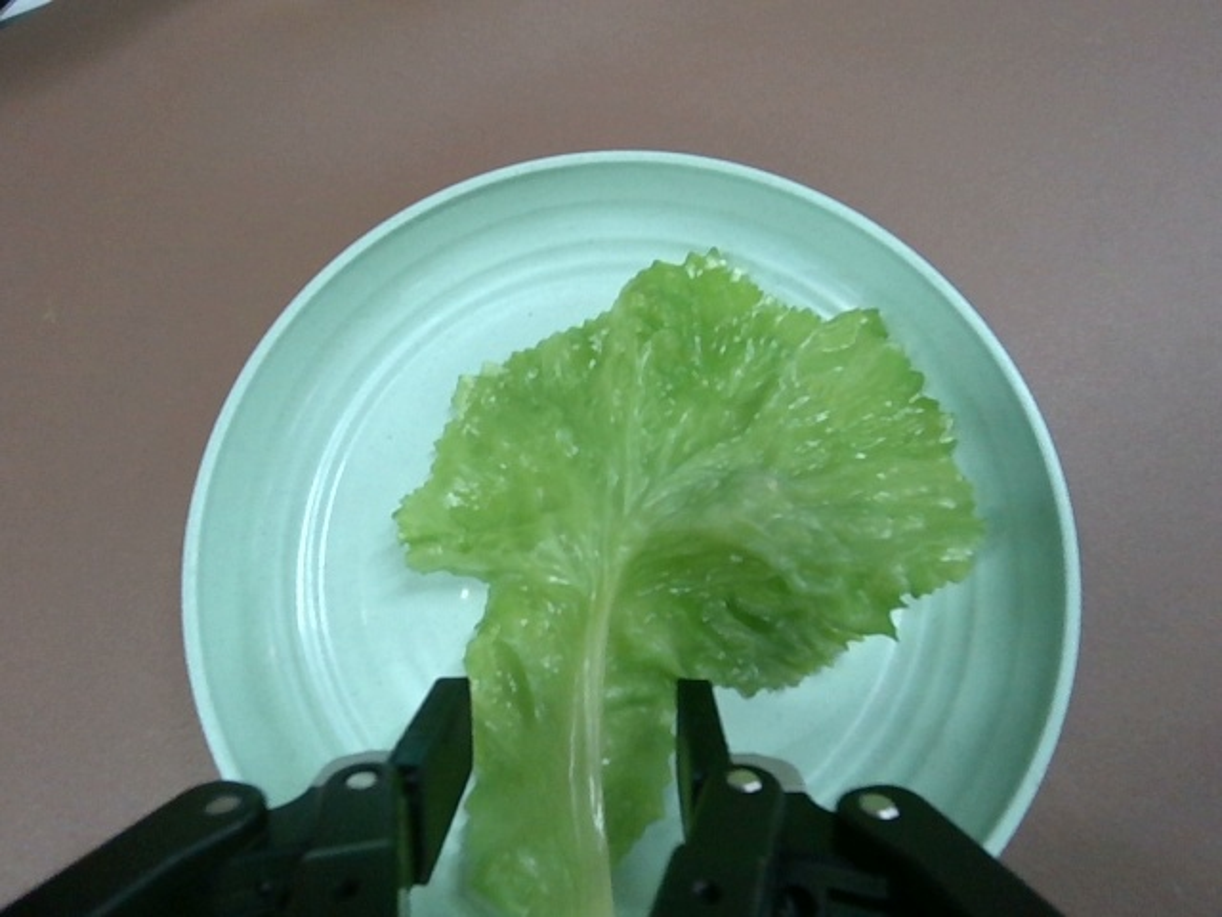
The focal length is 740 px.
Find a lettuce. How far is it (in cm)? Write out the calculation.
Pixel: (669, 554)
Edges: (474, 703), (881, 318)
Size in the image = sqrt((881 - 474)**2 + (703 - 318)**2) = 560 px
True size ~ 13.2 cm
Distance from the camera = focal length * true size / size in the image = 740 * 13.2 / 560 = 17.4 cm
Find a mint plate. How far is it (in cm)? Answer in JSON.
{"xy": [289, 575], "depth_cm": 17.1}
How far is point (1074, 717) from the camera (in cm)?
17.7
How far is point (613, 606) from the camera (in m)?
0.162
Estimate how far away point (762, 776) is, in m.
0.117
